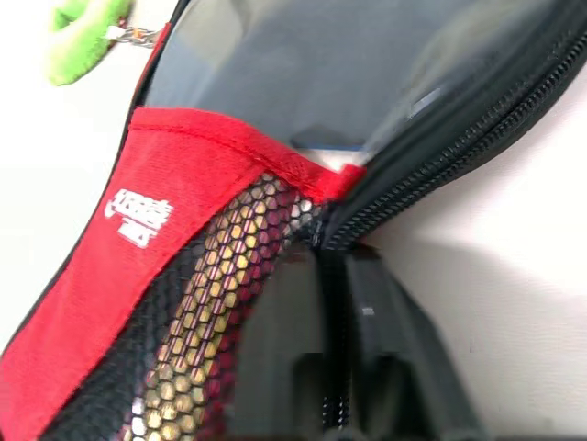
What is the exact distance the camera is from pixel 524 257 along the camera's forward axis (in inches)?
3.39

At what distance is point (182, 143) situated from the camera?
0.368ft

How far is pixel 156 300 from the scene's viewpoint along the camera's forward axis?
0.310ft

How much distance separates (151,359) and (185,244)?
3.0 centimetres

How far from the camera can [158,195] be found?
0.11 meters

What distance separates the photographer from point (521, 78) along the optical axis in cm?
7.9

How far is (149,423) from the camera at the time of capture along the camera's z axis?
0.08 m

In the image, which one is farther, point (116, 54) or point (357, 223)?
point (116, 54)

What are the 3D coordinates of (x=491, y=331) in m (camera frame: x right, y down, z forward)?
(0.047, 0.026, 0.083)

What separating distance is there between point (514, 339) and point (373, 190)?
0.152ft

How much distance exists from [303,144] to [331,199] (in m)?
0.03

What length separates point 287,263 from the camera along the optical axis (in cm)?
8.2

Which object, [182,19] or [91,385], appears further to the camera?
[182,19]

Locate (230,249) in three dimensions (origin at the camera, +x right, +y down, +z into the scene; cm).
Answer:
(-1.5, 0.8, 9.3)

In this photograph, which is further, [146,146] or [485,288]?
[146,146]

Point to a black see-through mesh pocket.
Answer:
[220, 303]

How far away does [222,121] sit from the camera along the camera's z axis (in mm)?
110

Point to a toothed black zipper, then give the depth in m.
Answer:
[431,175], 0.082 m

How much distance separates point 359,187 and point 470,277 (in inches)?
1.41
